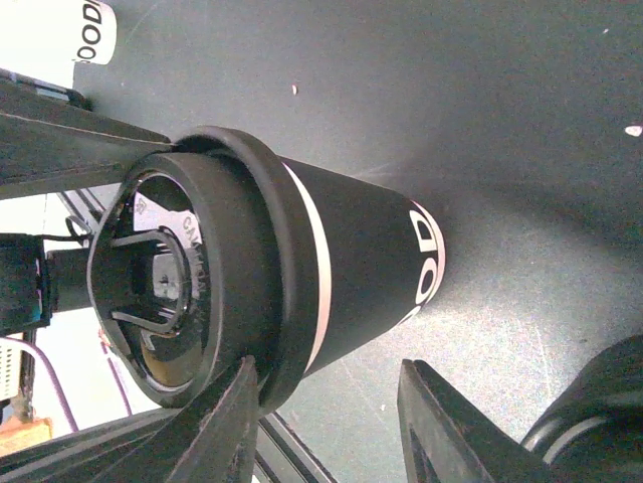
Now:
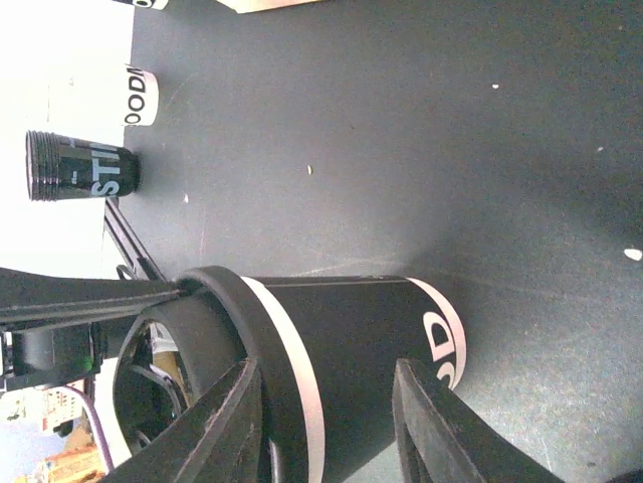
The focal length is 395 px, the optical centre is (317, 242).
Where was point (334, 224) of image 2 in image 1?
[319, 143]
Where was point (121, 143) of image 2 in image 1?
[70, 85]
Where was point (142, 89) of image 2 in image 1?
[98, 19]
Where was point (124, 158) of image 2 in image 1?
[74, 101]
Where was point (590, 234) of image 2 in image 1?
[590, 117]
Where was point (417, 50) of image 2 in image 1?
out of view
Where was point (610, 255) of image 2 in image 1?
[608, 134]
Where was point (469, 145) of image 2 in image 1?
[469, 42]
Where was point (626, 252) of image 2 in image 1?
[627, 129]
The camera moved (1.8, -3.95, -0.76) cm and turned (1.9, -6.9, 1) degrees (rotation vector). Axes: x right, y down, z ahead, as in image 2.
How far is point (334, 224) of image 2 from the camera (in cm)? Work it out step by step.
In image 1: (319, 143)
Lens distortion: small
Without the rotation = (319, 143) rotated by (-1.9, 6.9, -1) degrees = (365, 156)
Disparity in y = 156 - 224 = -68 px
Pixels from centre = 156 - 242 = -86 px
Depth = (focal length × move down - pixels from centre × move ahead) / disparity = (395 × (-3.95) - (-86) × (-0.76)) / (-68) = (-1560.25 - 65.36) / (-68) = -1625.61 / (-68) = 23.9 cm
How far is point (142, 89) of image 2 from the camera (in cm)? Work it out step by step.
In image 1: (98, 19)
Lens distortion: small
Without the rotation = (98, 19) rotated by (-1.9, 6.9, -1) degrees = (156, 51)
Disparity in y = 51 - 89 = -38 px
Pixels from centre = 51 - 242 = -191 px
Depth = (focal length × move down - pixels from centre × move ahead) / disparity = (395 × (-3.95) - (-191) × (-0.76)) / (-38) = (-1560.25 - 145.16) / (-38) = -1705.41 / (-38) = 44.9 cm
